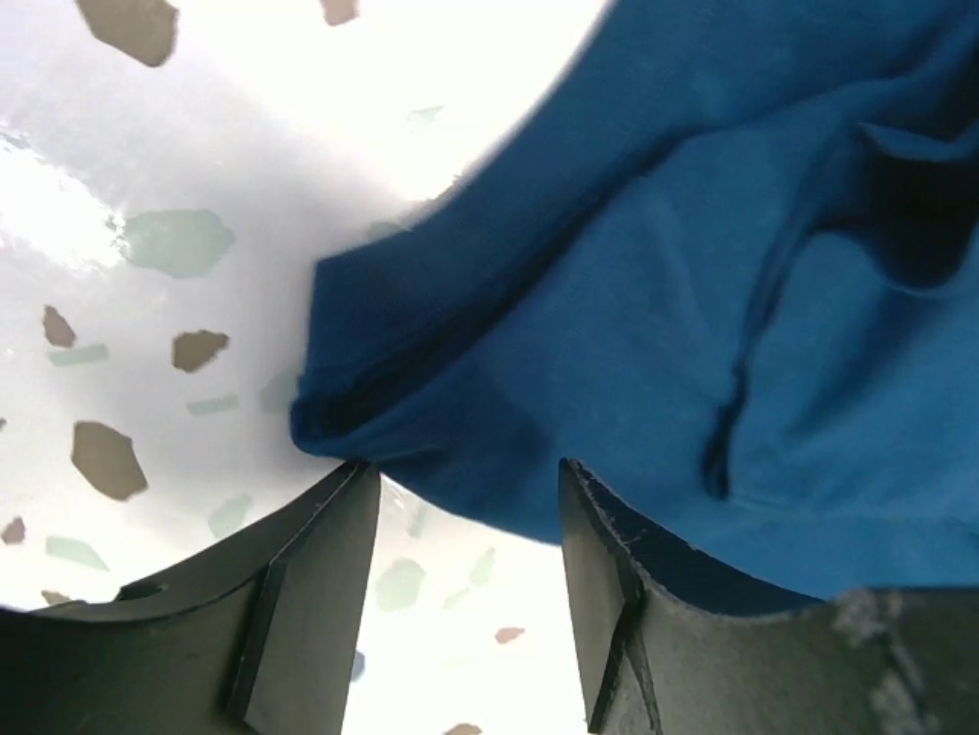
- gripper axis vs the navy cloth @ <701, 290>: inside 0.03m?
- Nope.
- Compute the depth of the navy cloth @ <701, 290> in camera coordinates. [m]
- 0.162m.
